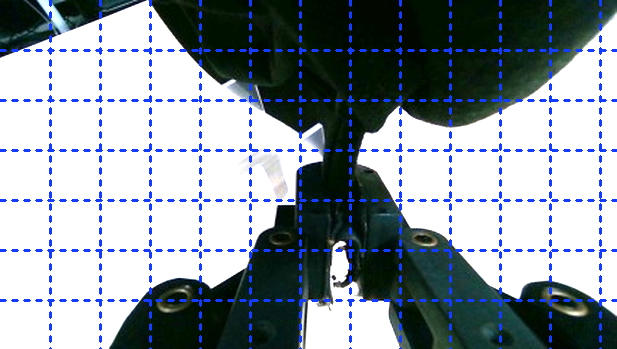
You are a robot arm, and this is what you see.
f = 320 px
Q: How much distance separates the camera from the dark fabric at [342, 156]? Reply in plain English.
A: The dark fabric at [342, 156] is at a depth of 82 millimeters.
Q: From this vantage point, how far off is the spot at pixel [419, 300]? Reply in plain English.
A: The spot at pixel [419, 300] sits 62 millimeters from the camera.
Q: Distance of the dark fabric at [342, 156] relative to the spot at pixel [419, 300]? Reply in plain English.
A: A straight line from the spot at pixel [419, 300] to the dark fabric at [342, 156] would be 38 millimeters long.
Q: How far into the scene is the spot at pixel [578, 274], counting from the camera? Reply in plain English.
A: The camera sees the spot at pixel [578, 274] at a depth of 178 millimeters.
